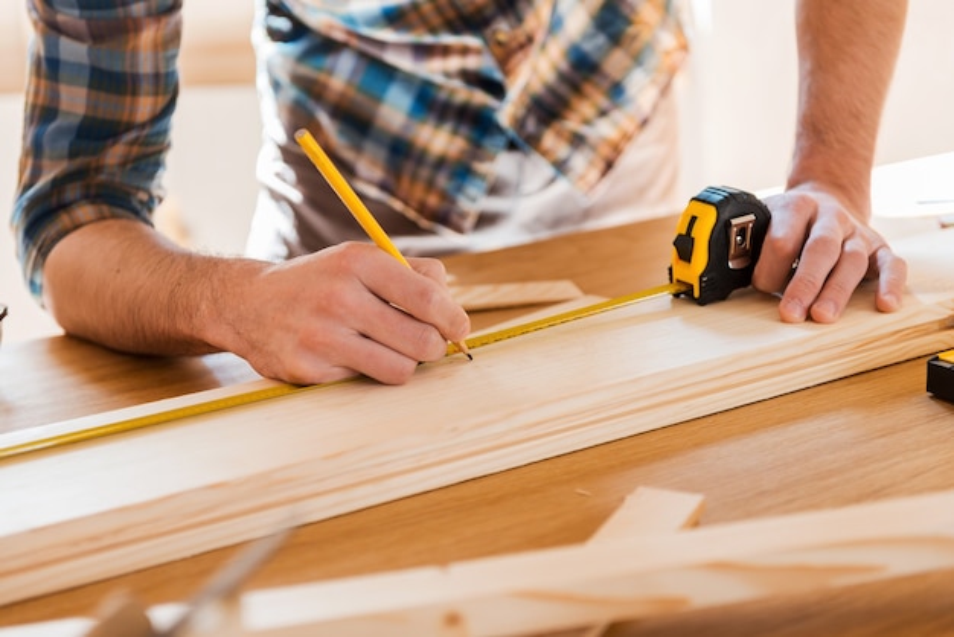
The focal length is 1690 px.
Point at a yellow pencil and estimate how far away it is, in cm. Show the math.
Pixel: (352, 201)
Opposite edges: (297, 131), (471, 357)
Size in pixels = sqrt((471 - 297)^2 + (357 - 131)^2) = 285 px
Real size ≈ 17.2 cm
Distance = focal length * real size / size in pixels = 1690 * 17.2 / 285 = 102.0 cm
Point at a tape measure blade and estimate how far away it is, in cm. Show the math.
Pixel: (576, 314)
Opposite edges: (467, 343), (689, 285)
Size in pixels = sqrt((689 - 467)^2 + (343 - 285)^2) = 229 px
Real size ≈ 14.3 cm
Distance = focal length * real size / size in pixels = 1690 * 14.3 / 229 = 105.5 cm
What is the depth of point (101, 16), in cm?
124.1
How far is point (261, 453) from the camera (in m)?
0.91
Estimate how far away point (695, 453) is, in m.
0.94
